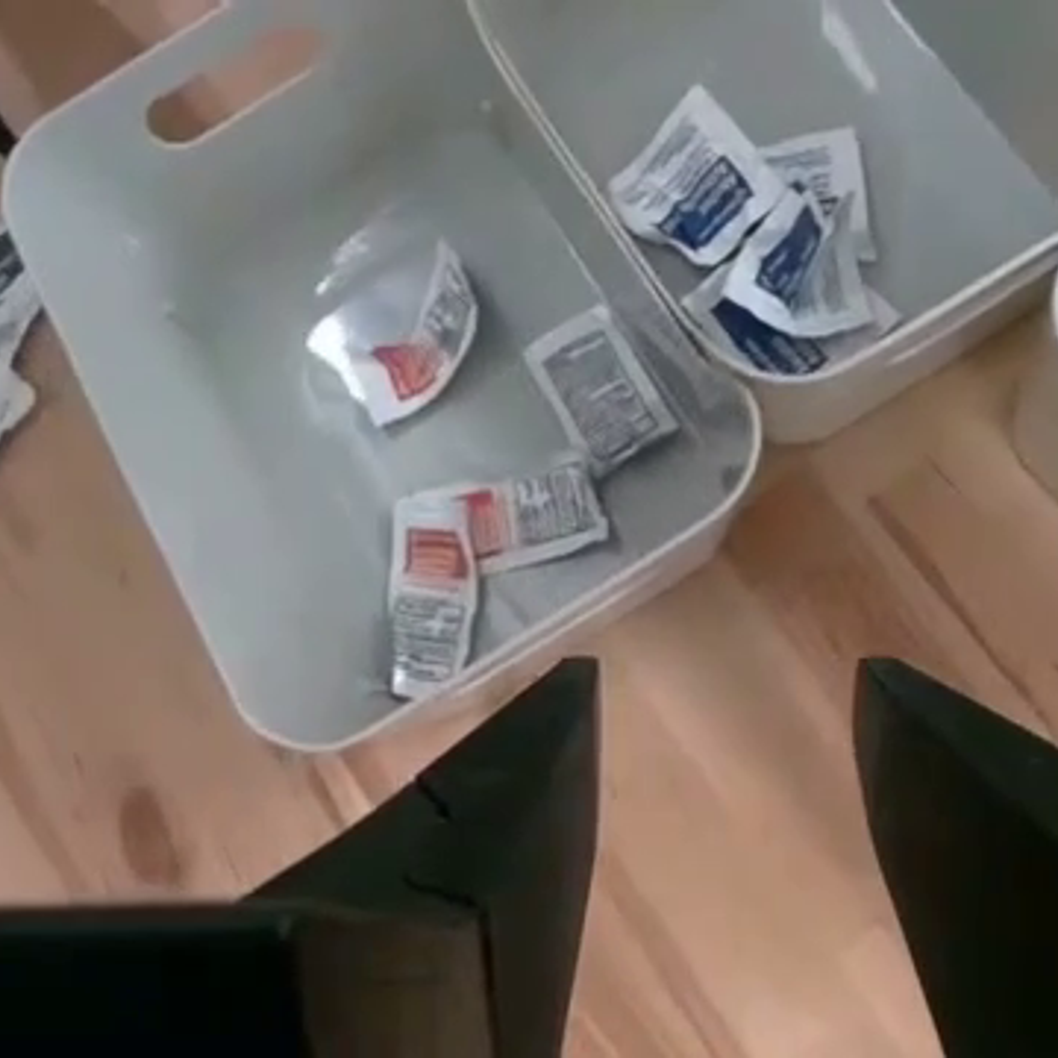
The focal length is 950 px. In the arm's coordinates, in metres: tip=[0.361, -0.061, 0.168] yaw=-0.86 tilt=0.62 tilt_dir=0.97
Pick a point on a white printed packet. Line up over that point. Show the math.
White printed packet: pixel (433, 553)
Going straight down, the gripper lands at: (793, 730)
Gap right in the picture ≈ -0.107 m
Gap up in the picture ≈ 0.053 m
Picture right, in the arm's axes = (cos(yaw), sin(yaw)) = (cos(-0.86), sin(-0.86)) = (0.652, -0.758)
Picture up, in the arm's axes = (-sin(yaw), cos(yaw)) = (0.758, 0.652)
Move = gap right × picture right + gap up × picture up = -0.107 × (0.652, -0.758) + 0.053 × (0.758, 0.652) = (-0.030, 0.116) m
Goal = tip + move = (0.361, -0.061) + (-0.030, 0.116) = (0.331, 0.055) m
Distance to move = √((-0.030)² + 0.116²) = 0.120 m
Lined up before moving (within 0.02 m)? 0.120 ≥ 0.02, so no
